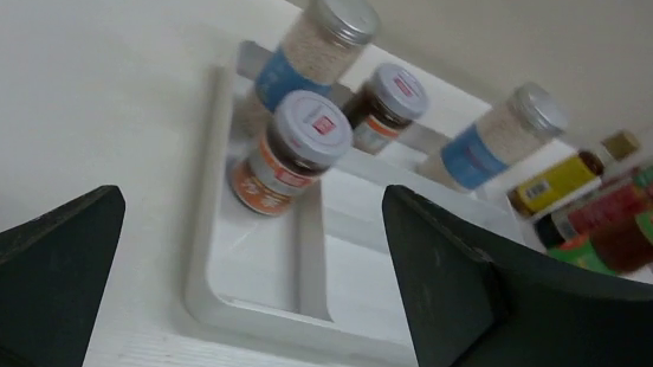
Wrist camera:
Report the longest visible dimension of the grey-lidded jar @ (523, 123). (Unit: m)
0.133 m
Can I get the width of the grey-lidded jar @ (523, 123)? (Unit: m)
0.055 m
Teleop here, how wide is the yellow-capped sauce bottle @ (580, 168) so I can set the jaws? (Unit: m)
0.035 m
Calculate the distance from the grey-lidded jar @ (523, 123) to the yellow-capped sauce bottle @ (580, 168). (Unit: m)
0.177 m
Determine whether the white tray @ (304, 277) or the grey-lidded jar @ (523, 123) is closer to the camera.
The white tray
